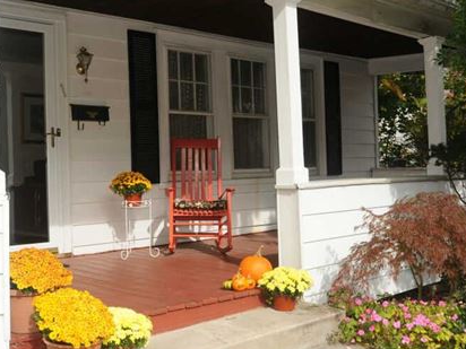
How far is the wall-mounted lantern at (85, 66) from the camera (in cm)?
485.5
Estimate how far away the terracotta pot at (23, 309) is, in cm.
276.8
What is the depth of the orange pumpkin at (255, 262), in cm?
378.9
